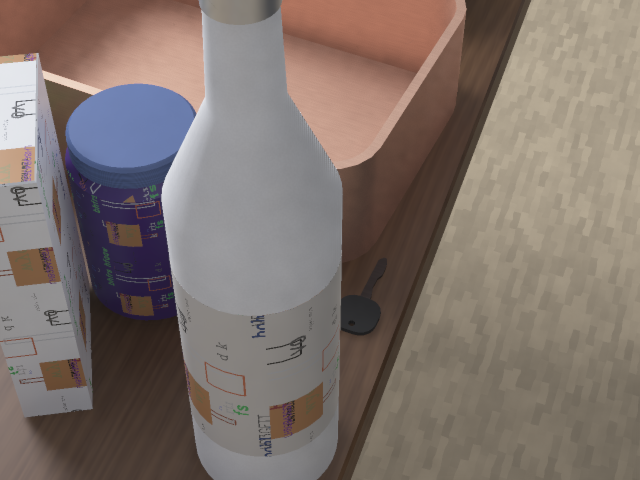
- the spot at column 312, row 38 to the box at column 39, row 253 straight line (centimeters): 36.1
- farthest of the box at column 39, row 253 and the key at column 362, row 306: key
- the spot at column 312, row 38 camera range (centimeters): 85.6
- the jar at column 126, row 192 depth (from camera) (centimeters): 61.1
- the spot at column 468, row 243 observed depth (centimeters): 169.7
